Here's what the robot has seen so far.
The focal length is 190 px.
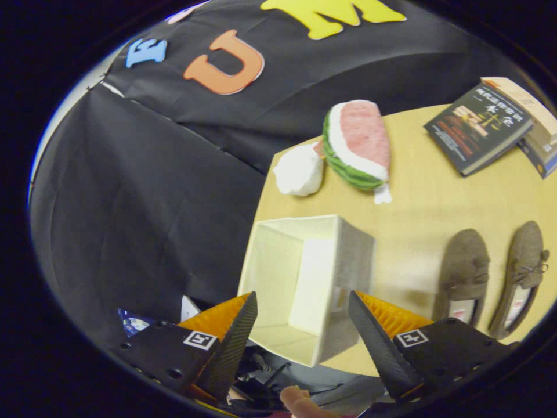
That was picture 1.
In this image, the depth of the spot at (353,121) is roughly 36.0 cm.
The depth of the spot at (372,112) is 37.0 cm.
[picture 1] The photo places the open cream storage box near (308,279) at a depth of 40.2 cm.
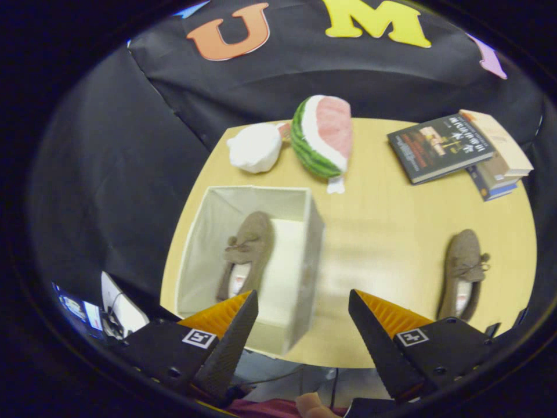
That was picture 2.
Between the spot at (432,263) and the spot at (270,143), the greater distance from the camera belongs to the spot at (270,143).
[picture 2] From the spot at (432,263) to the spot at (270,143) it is 50.0 cm.
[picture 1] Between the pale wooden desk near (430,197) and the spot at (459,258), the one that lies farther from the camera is the pale wooden desk near (430,197).
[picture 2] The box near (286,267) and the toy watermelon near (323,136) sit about 32.7 cm from each other.
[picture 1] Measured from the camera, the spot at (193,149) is 88.9 cm away.
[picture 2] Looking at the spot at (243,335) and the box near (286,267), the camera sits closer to the spot at (243,335).
